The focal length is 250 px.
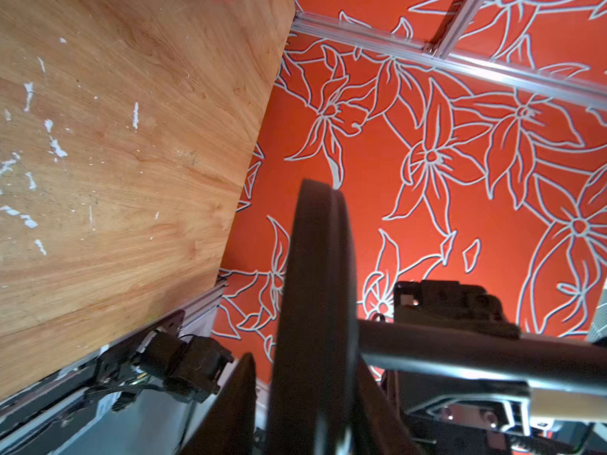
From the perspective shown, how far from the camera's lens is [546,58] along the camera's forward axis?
584 mm

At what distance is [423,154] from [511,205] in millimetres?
251

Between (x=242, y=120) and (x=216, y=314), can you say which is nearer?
(x=242, y=120)

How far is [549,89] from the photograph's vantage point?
63.8 cm

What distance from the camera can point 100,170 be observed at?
0.27 m

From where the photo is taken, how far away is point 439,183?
684 mm

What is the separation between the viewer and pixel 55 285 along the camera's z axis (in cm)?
26.4

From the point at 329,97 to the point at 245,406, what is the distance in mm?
762

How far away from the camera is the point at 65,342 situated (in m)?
0.30

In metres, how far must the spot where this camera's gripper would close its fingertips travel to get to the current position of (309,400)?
0.03

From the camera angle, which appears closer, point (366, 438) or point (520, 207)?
point (366, 438)

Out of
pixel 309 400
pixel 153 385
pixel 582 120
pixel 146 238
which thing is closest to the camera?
pixel 309 400

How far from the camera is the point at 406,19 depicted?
24.02 inches

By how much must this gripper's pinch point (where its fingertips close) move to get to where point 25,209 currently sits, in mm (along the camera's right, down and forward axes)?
(-240, -63, 121)

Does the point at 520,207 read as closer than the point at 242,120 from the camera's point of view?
No

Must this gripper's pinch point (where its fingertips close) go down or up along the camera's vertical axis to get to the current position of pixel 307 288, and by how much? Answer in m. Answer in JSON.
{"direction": "up", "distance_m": 0.032}

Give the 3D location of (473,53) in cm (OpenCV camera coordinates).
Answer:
(43.1, -41.5, 64.3)

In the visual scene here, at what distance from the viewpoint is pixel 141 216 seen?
0.35 metres

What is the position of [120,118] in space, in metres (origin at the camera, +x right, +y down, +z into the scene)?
(-0.202, -0.112, 0.275)

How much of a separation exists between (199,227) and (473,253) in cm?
67.4

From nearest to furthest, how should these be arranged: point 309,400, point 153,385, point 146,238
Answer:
point 309,400 < point 146,238 < point 153,385

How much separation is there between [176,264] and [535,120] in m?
0.91

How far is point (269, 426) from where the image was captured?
0.07 metres

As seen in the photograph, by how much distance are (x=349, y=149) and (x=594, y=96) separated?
1.954 feet

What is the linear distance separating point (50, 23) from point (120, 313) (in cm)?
32.8

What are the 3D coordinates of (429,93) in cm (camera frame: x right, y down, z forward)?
(33.9, -34.0, 68.7)

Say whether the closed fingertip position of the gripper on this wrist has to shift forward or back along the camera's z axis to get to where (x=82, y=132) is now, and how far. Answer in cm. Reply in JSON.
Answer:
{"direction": "forward", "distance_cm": 14.5}
